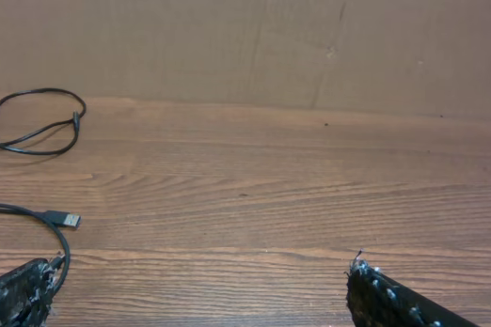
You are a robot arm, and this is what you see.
the silver plug located at x=71, y=221 left/right of gripper:
left
the silver plug located at x=71, y=221 distance along gripper axis (m):
0.191
